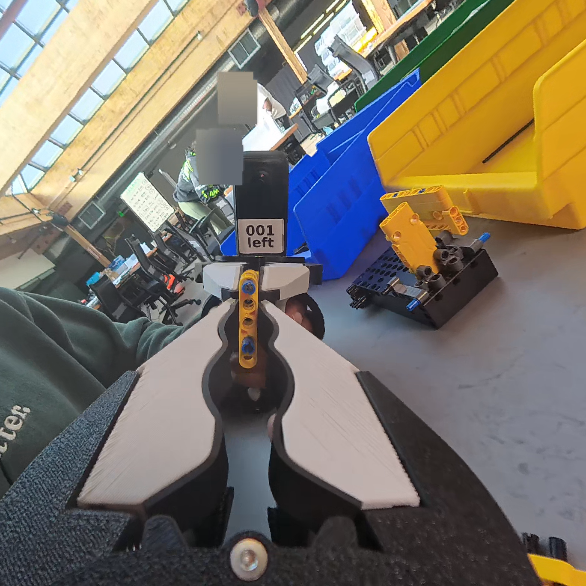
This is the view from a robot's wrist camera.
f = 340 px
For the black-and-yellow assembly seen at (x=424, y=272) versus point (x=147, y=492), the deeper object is the black-and-yellow assembly seen at (x=424, y=272).
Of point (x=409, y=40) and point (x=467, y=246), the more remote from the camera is point (x=409, y=40).
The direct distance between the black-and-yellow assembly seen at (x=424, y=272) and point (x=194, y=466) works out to 23.0 centimetres.
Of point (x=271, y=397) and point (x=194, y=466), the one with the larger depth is point (x=271, y=397).
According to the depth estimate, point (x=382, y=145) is 40.2 centimetres from the camera.
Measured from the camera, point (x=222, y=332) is 11.1 centimetres away.
